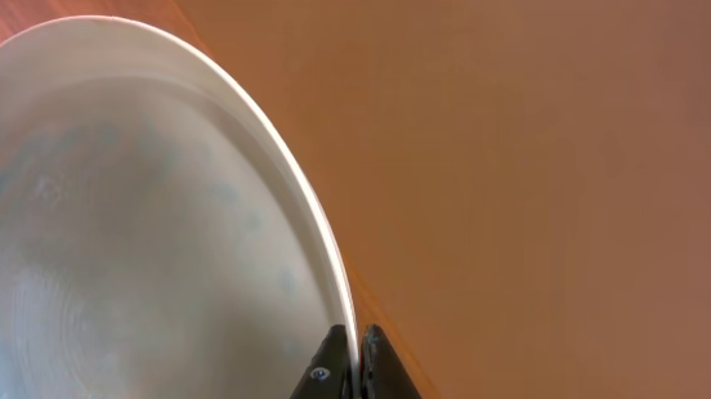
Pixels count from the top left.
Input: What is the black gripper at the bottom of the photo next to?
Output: The black gripper is at the rim of the plate.
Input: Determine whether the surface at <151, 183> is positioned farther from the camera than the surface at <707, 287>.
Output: nope
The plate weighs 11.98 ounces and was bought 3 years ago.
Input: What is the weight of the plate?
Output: The plate weighs 11.98 ounces.
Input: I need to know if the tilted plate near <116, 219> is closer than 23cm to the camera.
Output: yep
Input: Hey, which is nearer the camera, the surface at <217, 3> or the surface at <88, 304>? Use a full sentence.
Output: Between the surface at <217, 3> and the surface at <88, 304>, the one more in the foreground is the surface at <88, 304>.
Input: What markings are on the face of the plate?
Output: faint bluish spots
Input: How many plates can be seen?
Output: one
